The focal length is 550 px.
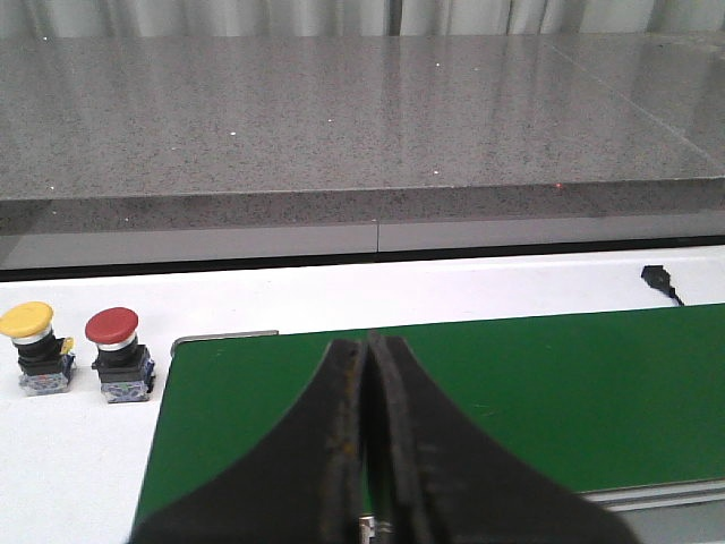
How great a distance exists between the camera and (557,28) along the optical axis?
3.750 feet

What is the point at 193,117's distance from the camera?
2.394 feet

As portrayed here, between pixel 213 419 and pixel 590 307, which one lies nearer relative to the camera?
pixel 213 419

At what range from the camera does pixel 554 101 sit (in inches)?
31.25

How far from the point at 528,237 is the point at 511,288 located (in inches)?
3.07

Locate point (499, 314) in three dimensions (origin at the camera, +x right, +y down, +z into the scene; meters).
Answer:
(0.135, 0.067, 0.554)

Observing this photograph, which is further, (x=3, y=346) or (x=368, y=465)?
(x=3, y=346)

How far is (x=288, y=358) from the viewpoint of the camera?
1.338ft

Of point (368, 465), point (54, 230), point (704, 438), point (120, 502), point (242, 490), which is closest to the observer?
point (242, 490)

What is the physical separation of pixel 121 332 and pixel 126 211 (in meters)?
0.181

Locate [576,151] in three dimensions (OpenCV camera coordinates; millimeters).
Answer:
(246, -111, 647)

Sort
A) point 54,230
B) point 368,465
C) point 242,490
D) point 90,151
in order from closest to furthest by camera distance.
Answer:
point 242,490
point 368,465
point 54,230
point 90,151

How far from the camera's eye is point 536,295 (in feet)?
1.901

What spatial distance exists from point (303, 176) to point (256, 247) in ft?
0.309

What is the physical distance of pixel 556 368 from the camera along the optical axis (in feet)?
1.312

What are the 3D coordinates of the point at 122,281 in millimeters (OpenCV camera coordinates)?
(-256, 37, 595)

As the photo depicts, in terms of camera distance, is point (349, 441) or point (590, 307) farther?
point (590, 307)

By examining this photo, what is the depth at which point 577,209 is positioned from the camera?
60.1 centimetres

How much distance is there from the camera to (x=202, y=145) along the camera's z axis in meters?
0.654

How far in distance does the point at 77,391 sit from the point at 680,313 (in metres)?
0.499

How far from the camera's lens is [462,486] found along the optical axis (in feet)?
0.208

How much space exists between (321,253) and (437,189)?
14.9cm

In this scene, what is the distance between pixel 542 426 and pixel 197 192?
385mm
